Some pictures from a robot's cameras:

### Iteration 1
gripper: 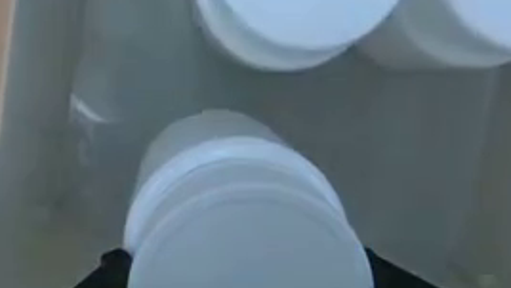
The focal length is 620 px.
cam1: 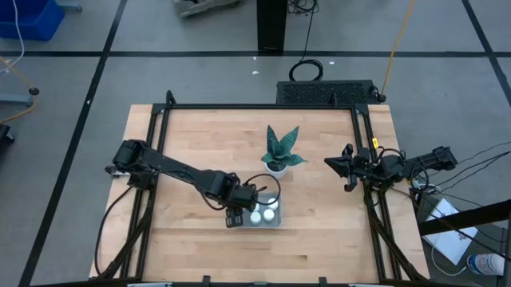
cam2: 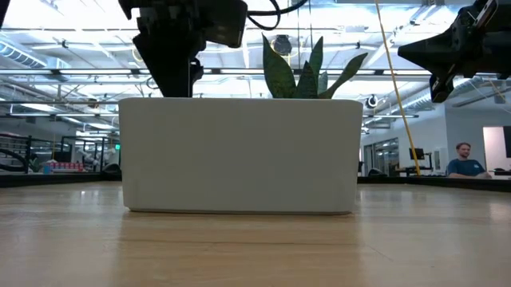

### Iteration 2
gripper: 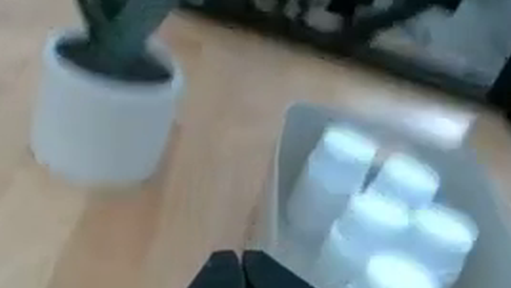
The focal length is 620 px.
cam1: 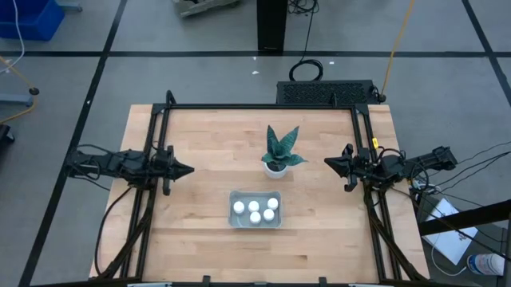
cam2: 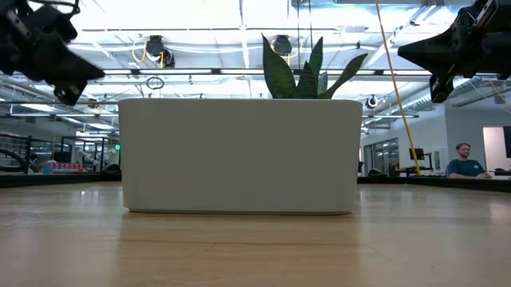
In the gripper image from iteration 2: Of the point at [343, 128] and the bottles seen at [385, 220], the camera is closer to the bottles seen at [385, 220].
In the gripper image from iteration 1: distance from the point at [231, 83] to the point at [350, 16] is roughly 2.9 inches
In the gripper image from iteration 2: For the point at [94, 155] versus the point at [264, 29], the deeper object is the point at [264, 29].
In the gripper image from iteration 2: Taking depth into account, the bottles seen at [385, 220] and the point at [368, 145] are 3.1 inches apart.
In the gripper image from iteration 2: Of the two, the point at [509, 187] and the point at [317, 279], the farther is the point at [509, 187].
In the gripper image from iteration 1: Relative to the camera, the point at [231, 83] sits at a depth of 7.2 inches.
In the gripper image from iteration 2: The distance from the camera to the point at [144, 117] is 15.4 inches.
